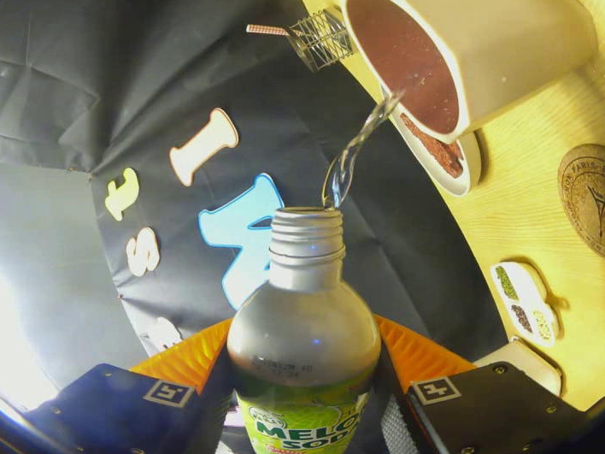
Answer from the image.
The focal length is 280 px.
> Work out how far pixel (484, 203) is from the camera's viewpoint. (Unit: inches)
Approximately 11.4 inches.
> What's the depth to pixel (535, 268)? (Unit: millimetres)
214 millimetres or so.
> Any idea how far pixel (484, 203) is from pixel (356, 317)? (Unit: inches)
About 11.2 inches.
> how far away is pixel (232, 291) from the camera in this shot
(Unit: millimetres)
728 millimetres or so.
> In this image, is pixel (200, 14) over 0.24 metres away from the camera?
yes
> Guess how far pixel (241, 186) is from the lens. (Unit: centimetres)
About 72.7 centimetres from the camera.
